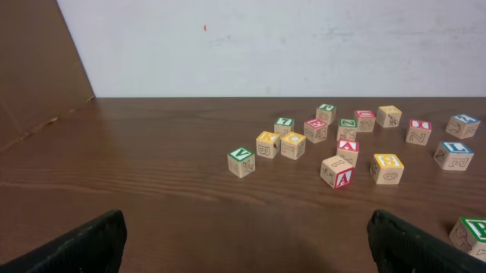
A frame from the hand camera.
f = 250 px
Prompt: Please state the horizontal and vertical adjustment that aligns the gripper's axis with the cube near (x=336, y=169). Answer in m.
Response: right: 0.12 meters, down: 0.11 meters

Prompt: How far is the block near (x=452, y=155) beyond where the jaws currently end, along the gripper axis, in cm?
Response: 22 centimeters

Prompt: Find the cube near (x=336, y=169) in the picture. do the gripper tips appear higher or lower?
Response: lower

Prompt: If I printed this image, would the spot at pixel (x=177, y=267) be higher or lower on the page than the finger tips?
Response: lower

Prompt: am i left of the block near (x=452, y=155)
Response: yep

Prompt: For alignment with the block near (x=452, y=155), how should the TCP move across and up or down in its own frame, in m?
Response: right: 0.29 meters, down: 0.10 meters

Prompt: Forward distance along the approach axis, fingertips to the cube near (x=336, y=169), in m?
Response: 0.20 meters

